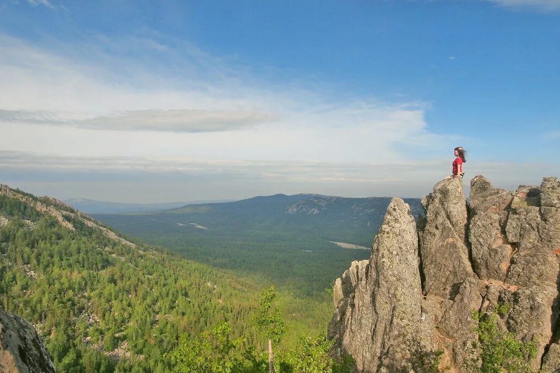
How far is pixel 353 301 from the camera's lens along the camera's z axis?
3075 centimetres

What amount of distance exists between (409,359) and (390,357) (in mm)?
1391

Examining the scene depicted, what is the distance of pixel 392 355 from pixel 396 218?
10962mm

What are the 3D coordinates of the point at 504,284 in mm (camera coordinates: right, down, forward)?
(17295, 7611, 25005)

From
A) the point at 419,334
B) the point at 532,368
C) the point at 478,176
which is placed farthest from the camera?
the point at 478,176

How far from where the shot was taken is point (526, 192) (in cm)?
2792

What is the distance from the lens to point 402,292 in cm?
2699

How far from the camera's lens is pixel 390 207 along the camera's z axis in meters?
30.1

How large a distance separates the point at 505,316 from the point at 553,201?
31.7ft

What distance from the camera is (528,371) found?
19979 mm

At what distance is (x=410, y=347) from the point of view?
25.0m

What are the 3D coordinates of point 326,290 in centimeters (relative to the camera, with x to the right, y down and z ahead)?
(520, 1147, 3616)

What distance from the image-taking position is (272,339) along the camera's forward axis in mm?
20114

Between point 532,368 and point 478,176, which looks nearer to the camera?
point 532,368

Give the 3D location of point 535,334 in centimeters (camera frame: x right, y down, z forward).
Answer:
(1736, 1009, 2190)

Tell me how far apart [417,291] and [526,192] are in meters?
12.8

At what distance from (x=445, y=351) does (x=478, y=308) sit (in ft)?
13.6

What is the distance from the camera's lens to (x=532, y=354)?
752 inches

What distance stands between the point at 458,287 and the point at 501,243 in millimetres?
4958

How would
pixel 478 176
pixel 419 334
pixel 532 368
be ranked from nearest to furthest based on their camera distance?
1. pixel 532 368
2. pixel 419 334
3. pixel 478 176

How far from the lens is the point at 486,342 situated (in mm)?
21406
